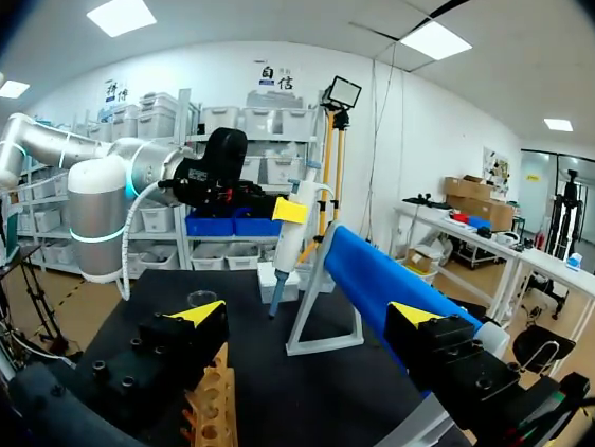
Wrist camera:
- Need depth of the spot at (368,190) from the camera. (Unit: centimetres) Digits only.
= 257.4
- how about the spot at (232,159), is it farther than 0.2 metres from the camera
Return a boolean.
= True
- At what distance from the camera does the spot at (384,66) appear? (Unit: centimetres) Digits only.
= 221.1
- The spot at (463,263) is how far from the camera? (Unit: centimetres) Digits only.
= 251.3
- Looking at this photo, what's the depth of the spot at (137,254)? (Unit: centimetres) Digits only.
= 168.4
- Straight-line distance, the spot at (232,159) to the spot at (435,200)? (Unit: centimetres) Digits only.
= 332.5
